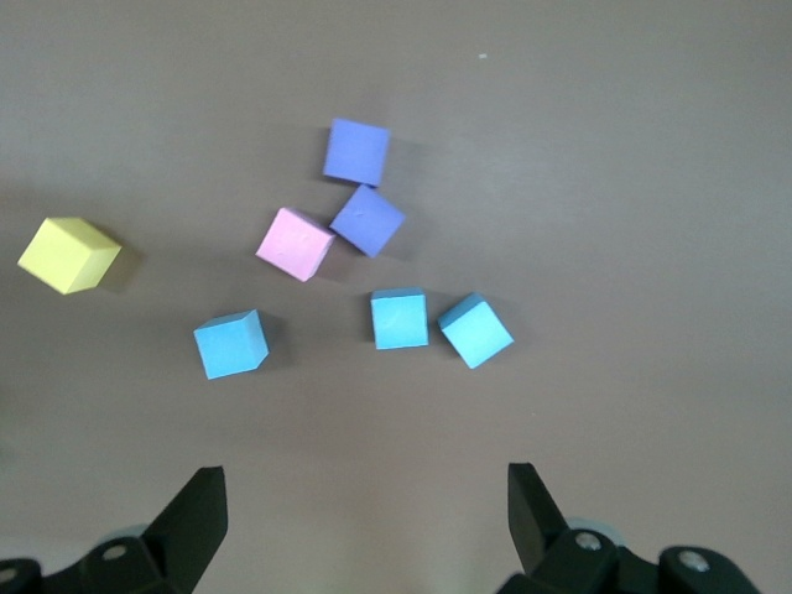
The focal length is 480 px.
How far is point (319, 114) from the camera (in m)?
0.563
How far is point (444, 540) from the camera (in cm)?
66.7
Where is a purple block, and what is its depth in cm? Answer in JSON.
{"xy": [366, 222], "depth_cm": 52.9}
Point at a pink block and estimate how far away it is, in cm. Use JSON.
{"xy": [295, 244], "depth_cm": 53.2}
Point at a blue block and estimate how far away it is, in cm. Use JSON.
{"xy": [232, 343], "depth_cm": 55.0}
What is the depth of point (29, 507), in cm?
65.2
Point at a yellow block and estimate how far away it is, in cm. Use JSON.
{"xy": [69, 254], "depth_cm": 52.9}
